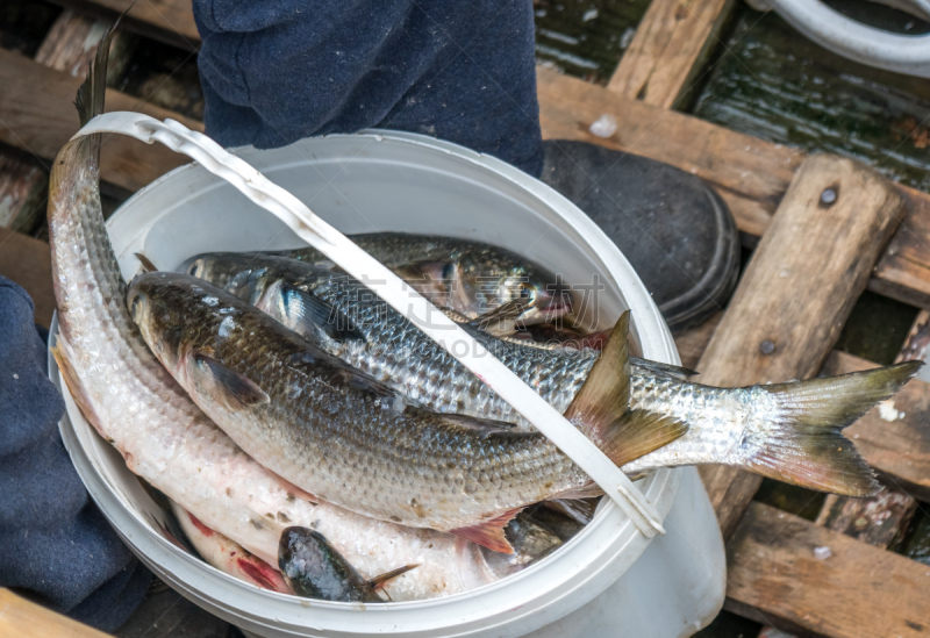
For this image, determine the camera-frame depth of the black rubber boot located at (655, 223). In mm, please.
842 millimeters
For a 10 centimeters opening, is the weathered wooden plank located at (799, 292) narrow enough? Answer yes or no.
Yes
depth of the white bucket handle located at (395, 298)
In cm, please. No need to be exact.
53 centimeters
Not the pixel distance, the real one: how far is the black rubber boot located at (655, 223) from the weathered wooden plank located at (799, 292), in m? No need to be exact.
0.11 meters
